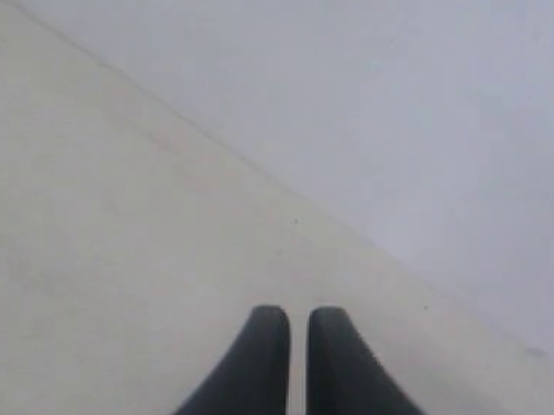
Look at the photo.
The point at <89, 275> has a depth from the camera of 465 mm.
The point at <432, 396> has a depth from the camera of 595 mm.
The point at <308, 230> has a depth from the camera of 705 mm.
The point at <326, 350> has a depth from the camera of 98 mm.
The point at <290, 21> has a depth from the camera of 659 mm.
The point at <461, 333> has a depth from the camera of 724 mm.
